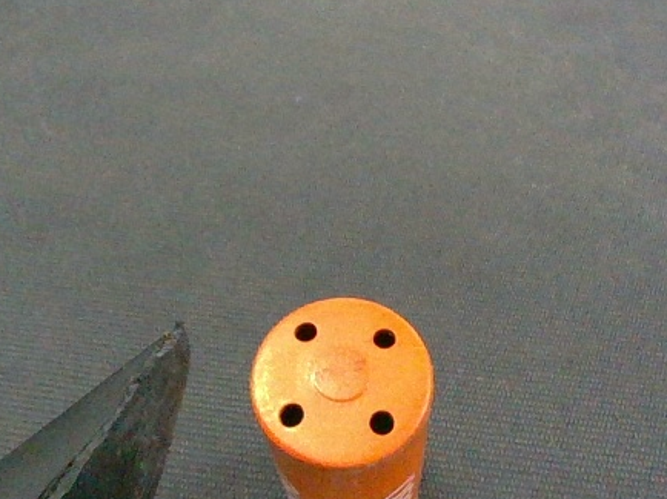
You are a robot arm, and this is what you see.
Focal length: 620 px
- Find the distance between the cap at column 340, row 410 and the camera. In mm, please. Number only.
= 147
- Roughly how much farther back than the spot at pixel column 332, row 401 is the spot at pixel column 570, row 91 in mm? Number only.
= 213
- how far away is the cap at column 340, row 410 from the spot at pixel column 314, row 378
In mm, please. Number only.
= 11
